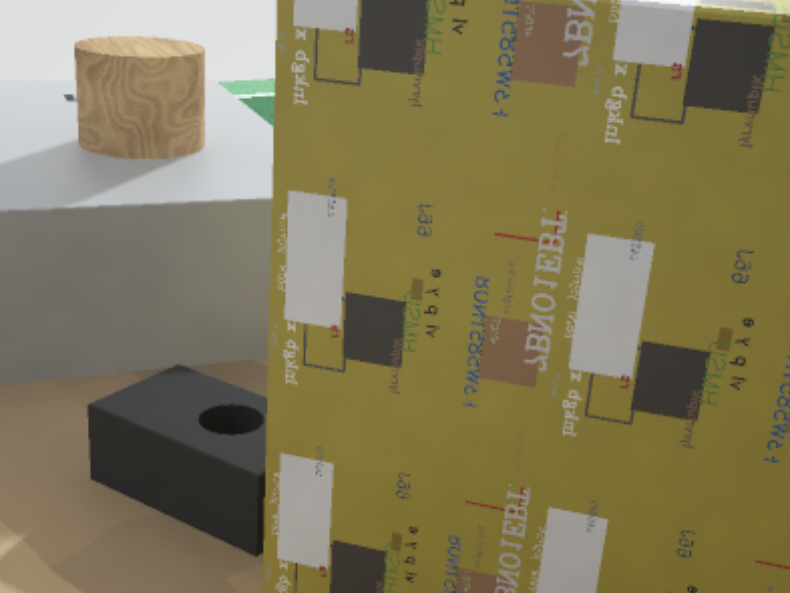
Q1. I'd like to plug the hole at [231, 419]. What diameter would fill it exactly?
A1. around 1.9 cm

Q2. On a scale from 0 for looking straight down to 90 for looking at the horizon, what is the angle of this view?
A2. around 69 deg

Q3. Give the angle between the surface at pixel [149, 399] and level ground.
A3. around 0 deg

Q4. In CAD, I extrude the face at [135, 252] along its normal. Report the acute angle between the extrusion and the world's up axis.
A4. around 90 deg

